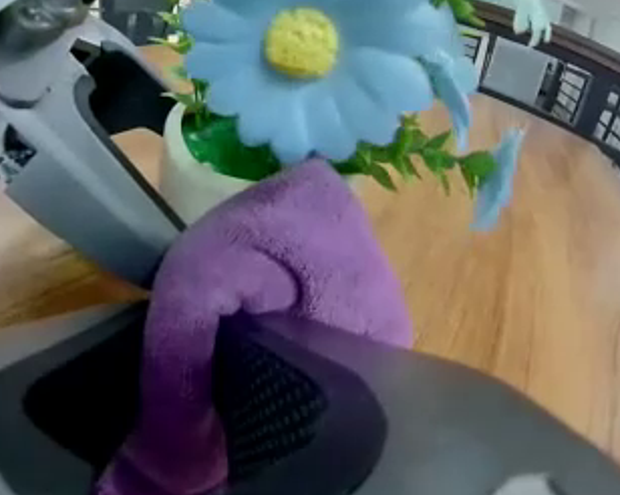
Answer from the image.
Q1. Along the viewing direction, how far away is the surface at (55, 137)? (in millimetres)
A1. 56

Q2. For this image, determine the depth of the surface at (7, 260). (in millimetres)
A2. 118

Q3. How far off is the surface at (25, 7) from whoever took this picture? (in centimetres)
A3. 3.9

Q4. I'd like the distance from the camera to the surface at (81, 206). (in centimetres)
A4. 7.0

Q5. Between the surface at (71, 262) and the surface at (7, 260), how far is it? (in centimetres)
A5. 4.0

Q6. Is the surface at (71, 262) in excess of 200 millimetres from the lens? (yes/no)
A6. no

